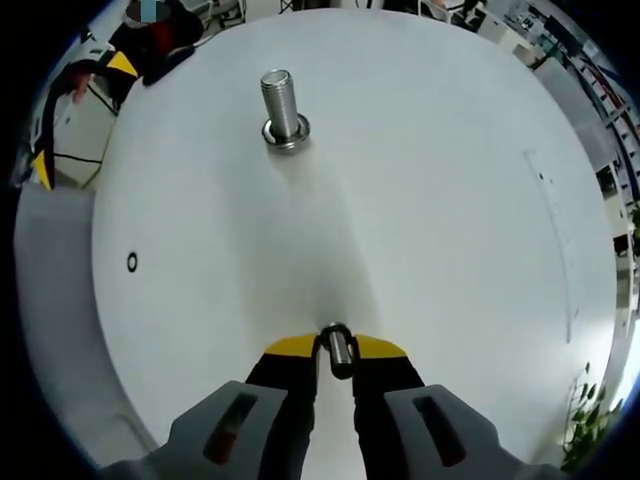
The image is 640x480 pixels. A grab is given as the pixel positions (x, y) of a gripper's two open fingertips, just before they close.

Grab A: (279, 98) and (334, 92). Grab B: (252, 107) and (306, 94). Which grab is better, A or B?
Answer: B

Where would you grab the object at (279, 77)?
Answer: [[252, 119], [312, 105]]

